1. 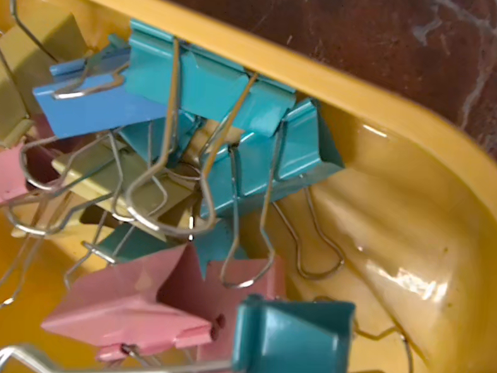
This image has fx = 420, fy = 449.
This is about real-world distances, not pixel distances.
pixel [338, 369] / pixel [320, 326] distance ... 0.3in
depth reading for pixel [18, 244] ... 9.3in
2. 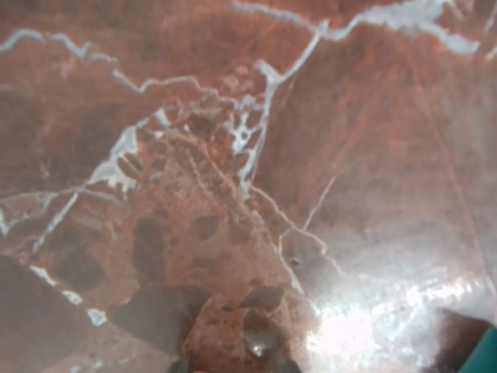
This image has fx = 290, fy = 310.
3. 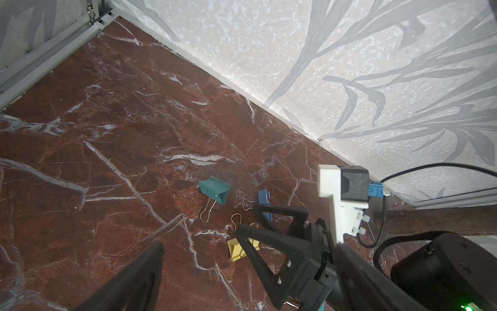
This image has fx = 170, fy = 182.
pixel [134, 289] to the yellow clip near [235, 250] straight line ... 8.0in
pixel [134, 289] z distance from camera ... 2.9in
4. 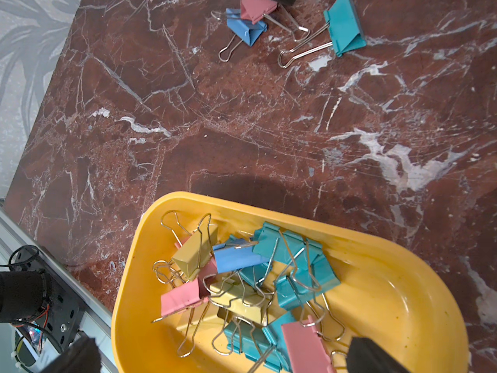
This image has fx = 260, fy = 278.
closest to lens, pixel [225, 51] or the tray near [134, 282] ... the tray near [134, 282]
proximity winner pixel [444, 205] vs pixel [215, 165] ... pixel [444, 205]
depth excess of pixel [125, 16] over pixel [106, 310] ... 4.9in
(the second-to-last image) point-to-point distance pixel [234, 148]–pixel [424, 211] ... 19.3in
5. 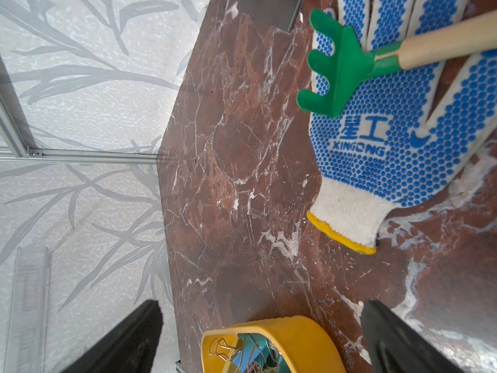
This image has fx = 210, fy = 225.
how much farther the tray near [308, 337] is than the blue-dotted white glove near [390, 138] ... 1.5in
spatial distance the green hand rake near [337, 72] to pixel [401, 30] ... 1.9in
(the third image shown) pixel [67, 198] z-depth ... 7.6in
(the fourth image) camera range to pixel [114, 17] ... 18.2in
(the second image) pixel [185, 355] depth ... 3.6in
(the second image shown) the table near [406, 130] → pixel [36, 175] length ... 4.0in
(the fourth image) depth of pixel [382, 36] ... 10.4in
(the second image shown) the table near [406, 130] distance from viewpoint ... 3.2in
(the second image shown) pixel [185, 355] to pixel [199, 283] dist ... 1.0in
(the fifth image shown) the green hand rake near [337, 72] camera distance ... 7.2in
